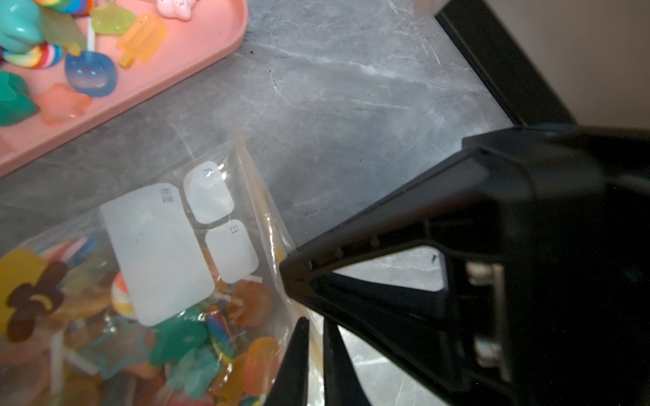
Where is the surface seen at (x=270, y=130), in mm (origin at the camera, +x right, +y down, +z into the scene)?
(-31, -42, 149)

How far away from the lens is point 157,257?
3.76 inches

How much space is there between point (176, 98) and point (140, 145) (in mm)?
33

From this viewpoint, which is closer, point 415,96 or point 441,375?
point 441,375

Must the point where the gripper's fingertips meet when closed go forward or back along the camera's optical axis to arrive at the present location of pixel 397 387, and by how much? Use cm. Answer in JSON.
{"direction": "forward", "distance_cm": 4.7}

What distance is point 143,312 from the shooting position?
0.288 feet

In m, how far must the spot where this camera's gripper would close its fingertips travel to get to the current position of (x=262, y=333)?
0.034

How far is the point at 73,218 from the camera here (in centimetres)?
10.9

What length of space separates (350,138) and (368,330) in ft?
0.394

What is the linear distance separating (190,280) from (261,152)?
0.259 ft

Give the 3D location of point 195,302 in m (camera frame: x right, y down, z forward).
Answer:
(-0.052, 0.041, 0.096)

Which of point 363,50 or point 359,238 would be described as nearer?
point 359,238

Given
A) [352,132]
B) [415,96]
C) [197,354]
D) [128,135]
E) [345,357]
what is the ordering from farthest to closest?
[415,96], [352,132], [128,135], [197,354], [345,357]

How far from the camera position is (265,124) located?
14.9 cm

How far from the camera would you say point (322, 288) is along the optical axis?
9.5 centimetres

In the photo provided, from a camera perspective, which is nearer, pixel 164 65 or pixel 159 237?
pixel 159 237

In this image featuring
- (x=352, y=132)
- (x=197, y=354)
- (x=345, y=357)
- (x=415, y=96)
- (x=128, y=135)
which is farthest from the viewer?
(x=415, y=96)

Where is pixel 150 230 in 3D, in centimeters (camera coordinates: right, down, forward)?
(-7.2, 1.2, 9.8)

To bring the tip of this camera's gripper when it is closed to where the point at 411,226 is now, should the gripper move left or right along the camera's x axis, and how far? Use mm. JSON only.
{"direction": "right", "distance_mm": 28}

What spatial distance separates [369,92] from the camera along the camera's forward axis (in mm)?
181

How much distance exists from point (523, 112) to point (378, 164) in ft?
0.565

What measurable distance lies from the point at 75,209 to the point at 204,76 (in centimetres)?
9.5

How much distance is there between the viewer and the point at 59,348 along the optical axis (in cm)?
7.7

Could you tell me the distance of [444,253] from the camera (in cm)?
6.1

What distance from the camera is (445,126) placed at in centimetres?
20.0

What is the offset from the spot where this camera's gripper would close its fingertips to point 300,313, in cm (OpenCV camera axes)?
(-1.0, 0.9, 3.2)

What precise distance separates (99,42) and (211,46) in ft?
0.186
